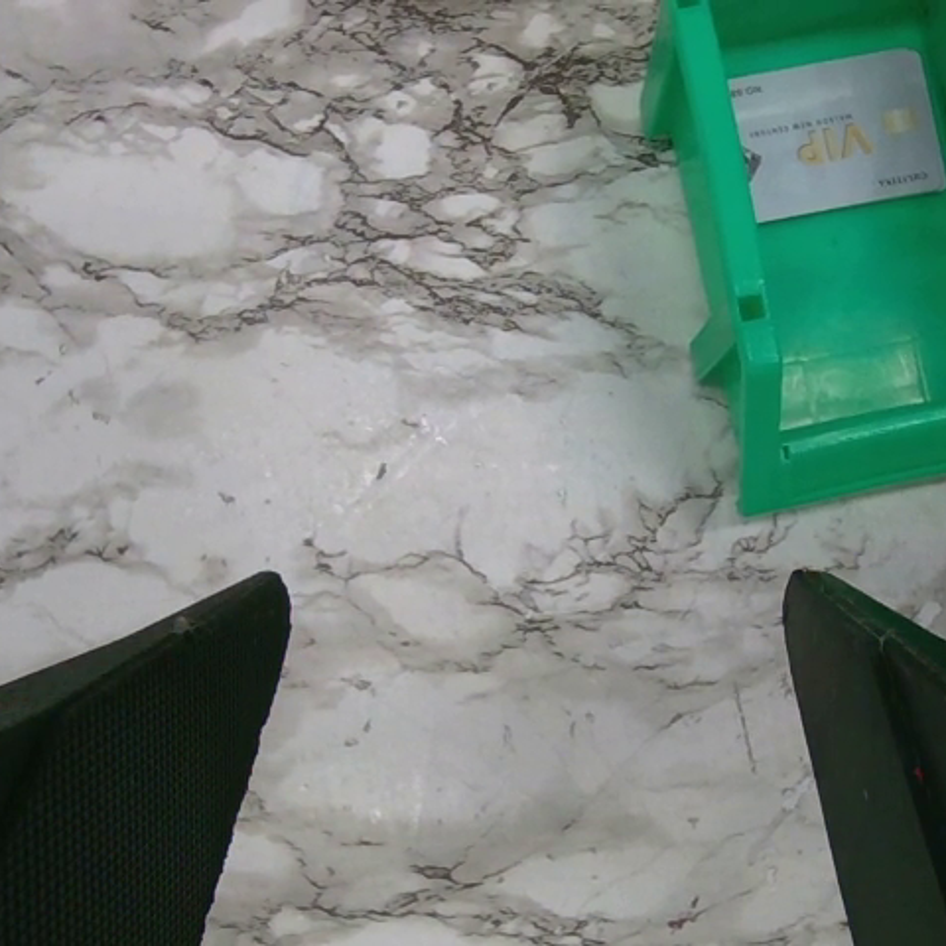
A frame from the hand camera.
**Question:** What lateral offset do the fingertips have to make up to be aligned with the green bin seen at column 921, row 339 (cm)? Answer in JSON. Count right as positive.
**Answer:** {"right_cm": 13.2}

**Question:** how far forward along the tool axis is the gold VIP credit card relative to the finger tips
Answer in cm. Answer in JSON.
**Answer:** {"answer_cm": 21.0}

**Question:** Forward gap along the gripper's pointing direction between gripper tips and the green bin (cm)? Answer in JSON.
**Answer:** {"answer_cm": 15.3}

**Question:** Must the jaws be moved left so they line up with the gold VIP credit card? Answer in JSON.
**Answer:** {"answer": false}

